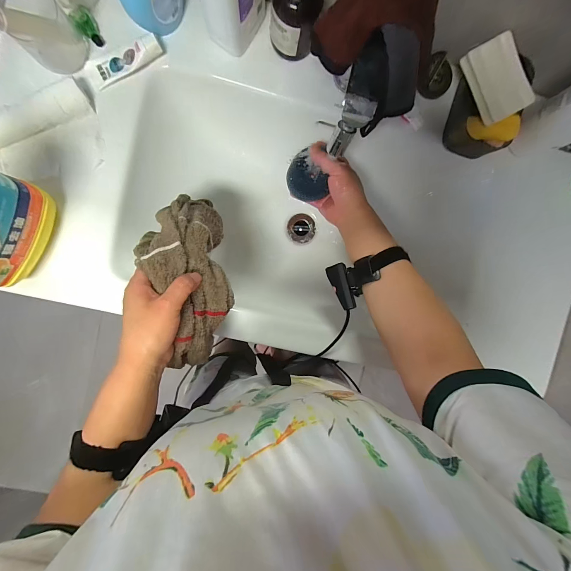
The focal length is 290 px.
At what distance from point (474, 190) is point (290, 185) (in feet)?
1.264

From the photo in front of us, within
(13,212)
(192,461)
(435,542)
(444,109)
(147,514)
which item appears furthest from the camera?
(444,109)

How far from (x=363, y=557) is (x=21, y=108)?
61.1cm

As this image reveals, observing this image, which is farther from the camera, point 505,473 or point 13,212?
point 13,212

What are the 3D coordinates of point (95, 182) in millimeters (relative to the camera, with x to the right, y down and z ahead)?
(-291, -158, 441)

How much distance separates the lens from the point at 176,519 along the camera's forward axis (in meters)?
0.168

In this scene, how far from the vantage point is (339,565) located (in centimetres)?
14.8

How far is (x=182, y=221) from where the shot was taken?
1.144 ft

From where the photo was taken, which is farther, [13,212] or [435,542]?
[13,212]

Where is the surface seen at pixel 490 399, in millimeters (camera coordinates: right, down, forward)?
(167, 92, 234)

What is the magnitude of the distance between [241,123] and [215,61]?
9.5 centimetres

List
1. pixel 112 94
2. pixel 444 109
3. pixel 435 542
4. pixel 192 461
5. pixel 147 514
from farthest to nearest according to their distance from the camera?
pixel 444 109
pixel 112 94
pixel 192 461
pixel 147 514
pixel 435 542

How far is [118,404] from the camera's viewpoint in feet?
0.920

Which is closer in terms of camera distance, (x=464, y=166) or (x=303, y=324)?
(x=303, y=324)

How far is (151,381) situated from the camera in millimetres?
300

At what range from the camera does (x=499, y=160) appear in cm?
52.2

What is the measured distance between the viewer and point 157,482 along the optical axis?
0.629ft

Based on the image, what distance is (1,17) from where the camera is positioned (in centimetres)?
33.3

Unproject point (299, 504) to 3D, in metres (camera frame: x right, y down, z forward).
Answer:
(0.008, 0.134, 0.175)

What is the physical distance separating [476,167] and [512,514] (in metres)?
0.586

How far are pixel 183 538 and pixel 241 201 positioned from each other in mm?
514

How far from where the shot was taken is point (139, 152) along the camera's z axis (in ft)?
1.507

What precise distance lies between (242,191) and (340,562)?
1.786ft
